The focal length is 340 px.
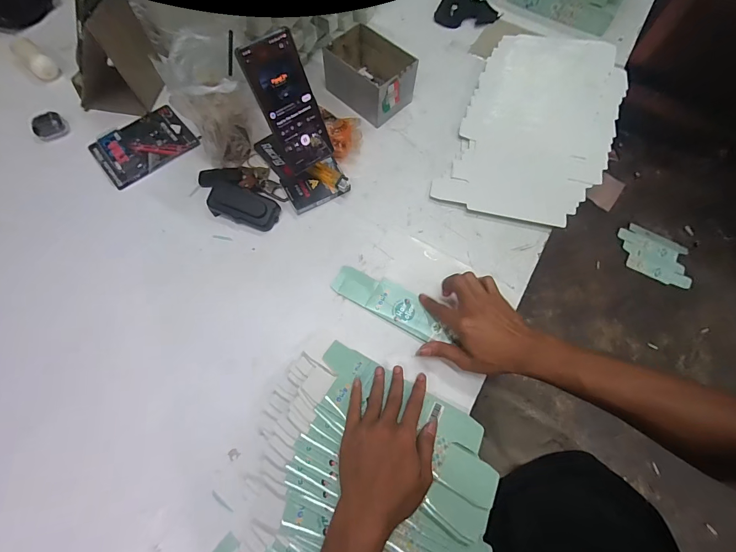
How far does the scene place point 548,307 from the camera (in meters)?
1.241

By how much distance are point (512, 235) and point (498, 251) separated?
0.038 m

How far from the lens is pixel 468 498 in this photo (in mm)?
374

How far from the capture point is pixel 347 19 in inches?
27.96

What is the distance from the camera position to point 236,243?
533mm

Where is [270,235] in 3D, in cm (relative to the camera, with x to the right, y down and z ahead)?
(-15.3, -6.3, 53.5)

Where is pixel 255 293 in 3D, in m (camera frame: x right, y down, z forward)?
(-0.167, 0.027, 0.506)

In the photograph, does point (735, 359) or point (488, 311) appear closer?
point (488, 311)

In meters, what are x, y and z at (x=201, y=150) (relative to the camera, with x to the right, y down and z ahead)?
(-0.286, -0.216, 0.587)

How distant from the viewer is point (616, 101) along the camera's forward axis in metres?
0.641

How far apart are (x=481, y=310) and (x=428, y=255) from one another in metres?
0.131

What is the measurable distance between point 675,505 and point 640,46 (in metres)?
1.634

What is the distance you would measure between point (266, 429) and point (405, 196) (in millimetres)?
397

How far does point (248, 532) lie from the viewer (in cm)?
37.9

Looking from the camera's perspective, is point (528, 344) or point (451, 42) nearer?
point (528, 344)

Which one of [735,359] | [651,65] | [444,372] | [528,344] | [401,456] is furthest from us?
[651,65]

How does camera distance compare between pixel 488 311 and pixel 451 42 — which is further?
pixel 451 42

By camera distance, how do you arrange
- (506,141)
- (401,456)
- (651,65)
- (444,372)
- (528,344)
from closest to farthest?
(401,456), (528,344), (444,372), (506,141), (651,65)

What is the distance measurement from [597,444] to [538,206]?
886 millimetres

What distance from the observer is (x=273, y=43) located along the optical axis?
1.377 ft

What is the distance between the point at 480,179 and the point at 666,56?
139.0 centimetres

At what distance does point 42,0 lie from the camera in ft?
2.408

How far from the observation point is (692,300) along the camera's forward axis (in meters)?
1.209
